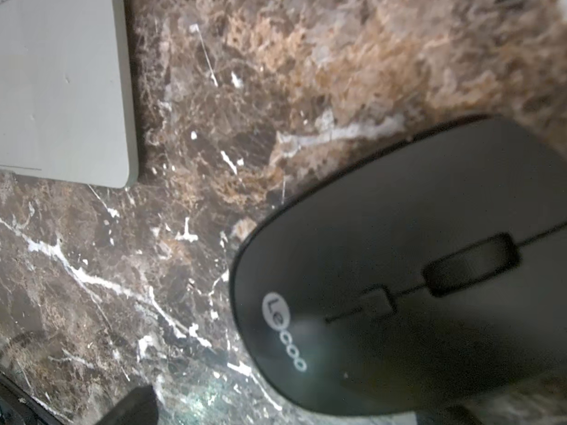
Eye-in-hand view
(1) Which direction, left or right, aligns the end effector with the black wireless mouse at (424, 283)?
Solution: right
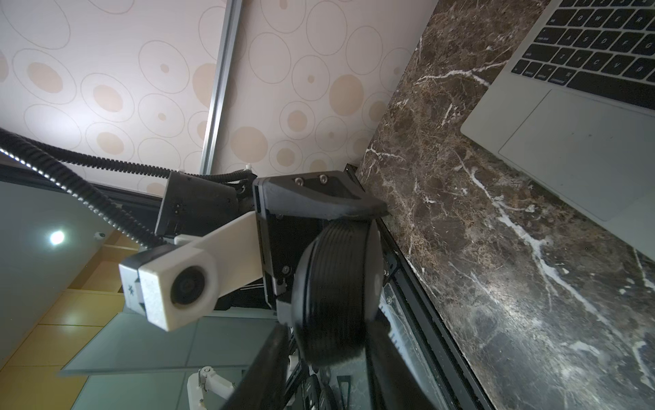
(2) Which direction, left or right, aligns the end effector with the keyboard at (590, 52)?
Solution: right
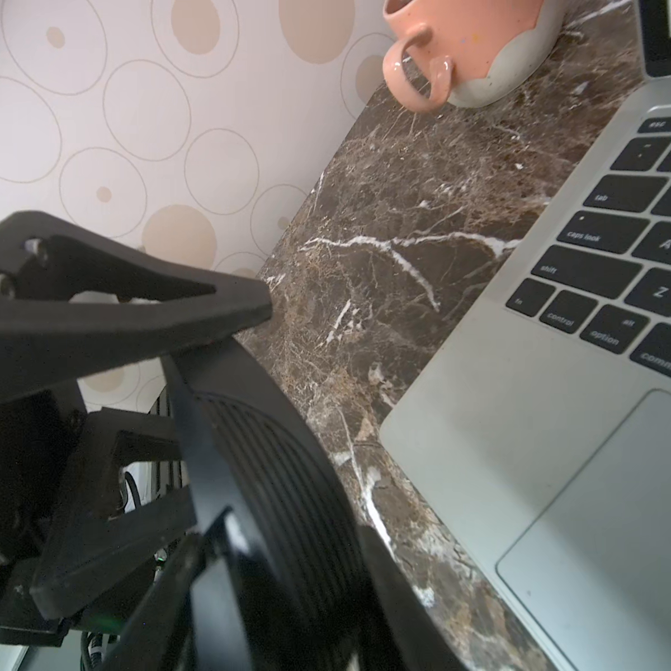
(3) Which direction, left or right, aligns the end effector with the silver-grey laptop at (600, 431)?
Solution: right
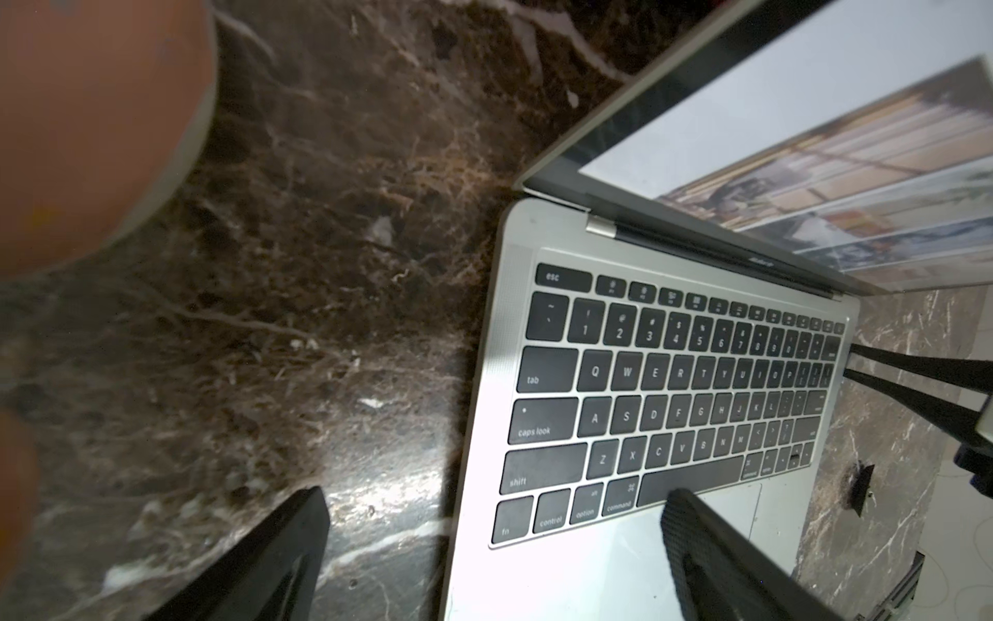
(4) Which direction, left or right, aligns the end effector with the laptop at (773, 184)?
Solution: right
